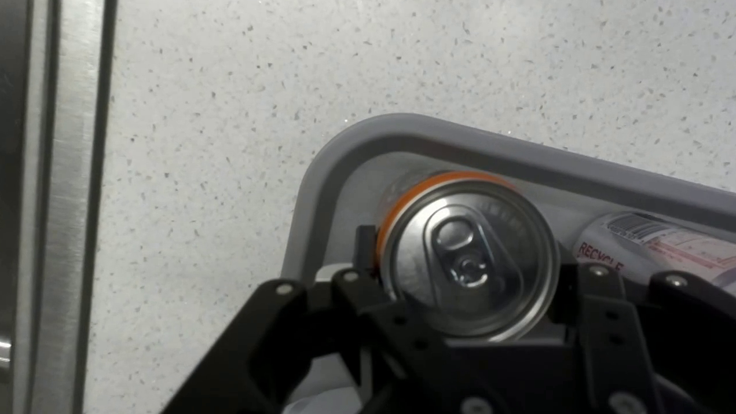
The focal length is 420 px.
Q: Which one is less deep in the scene, the surface at (485,257) or the surface at (208,165)?
A: It looks like the surface at (485,257) is nearer.
Q: If I'm looking through this camera, how far away is the surface at (186,266)? A rough figure will do.
A: That's 25 cm.
Q: Estimate the distance from the camera to the surface at (346,133). A rough figure will do.
A: 23 cm from the camera.
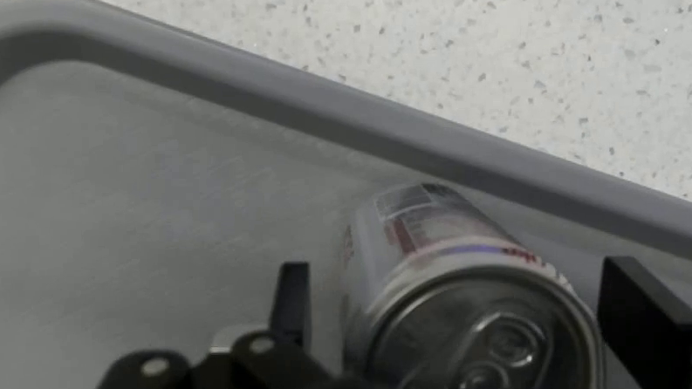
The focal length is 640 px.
Q: If I'm looking through this camera, how far away is the surface at (640,181)? A rough figure will do.
A: That's 24 cm.
Q: Estimate the distance from the camera to the surface at (294,126). A rough figure will do.
A: 22 cm from the camera.
